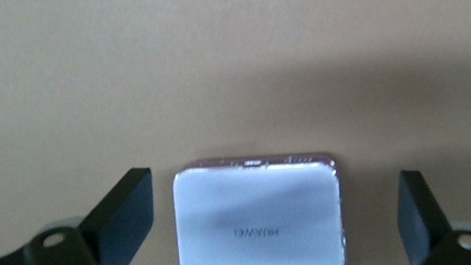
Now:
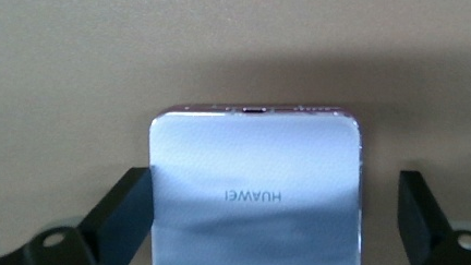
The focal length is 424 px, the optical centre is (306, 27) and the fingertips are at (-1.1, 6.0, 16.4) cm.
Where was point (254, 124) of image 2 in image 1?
[253, 177]
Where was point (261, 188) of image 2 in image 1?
[262, 226]
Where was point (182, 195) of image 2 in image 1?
[201, 234]
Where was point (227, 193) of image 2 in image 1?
[236, 231]
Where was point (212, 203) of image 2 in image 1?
[224, 239]
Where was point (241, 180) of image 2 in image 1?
[246, 220]
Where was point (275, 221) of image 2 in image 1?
[274, 252]
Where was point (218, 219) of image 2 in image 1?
[230, 251]
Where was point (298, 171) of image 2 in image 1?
[289, 212]
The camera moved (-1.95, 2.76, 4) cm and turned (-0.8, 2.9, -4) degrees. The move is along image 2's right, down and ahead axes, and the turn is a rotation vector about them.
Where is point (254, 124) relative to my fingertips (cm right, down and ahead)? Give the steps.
Match in image 1: (253, 177)
Lens distortion: small
With the camera's turn undone = (253, 177) rotated by (0.8, -2.9, 4) degrees = (221, 167)
Shift in y = 167 - 124 = 43 px
Pixels from centre = 167 - 27 = 140 px
Depth = (focal length * move down - pixels from centre * move ahead) / shift = (424 * 2.76 - 140 * 4) / 43 = (1170.24 - 560) / 43 = 610.24 / 43 = 14.2 cm
Right of the camera = (x - centre x) * depth / focal length = (254 - 306) * 14.2 / 424 = -1.7 cm
Down from the camera = (y - centre y) * depth / focal length = (124 - 27) * 14.2 / 424 = 3.2 cm
Offset = (right, down, depth) - fingertips = (-1.7, 3.2, 14.2) - (-1.1, 6.0, 16.4) = (-0.6, -2.8, -2.2) cm
Between the fingers? no
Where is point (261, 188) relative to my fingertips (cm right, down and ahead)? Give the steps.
Match in image 1: (262, 226)
Lens distortion: small
With the camera's turn undone = (262, 226) rotated by (0.8, -2.9, 4) degrees = (227, 216)
Shift in x = 227 - 261 = -34 px
Pixels from centre = 227 - 306 = -79 px
Depth = (focal length * move right - pixels from centre * move ahead) / shift = (424 * (-1.95) - (-79) * 4) / (-34) = (-826.8 - (-316)) / (-34) = -510.8 / (-34) = 15.0 cm
Right of the camera = (x - centre x) * depth / focal length = (261 - 306) * 15.0 / 424 = -1.6 cm
Down from the camera = (y - centre y) * depth / focal length = (188 - 27) * 15.0 / 424 = 5.7 cm
Offset = (right, down, depth) - fingertips = (-1.6, 5.7, 15.0) - (-1.1, 6.0, 16.4) = (-0.5, -0.3, -1.4) cm
Between the fingers? yes
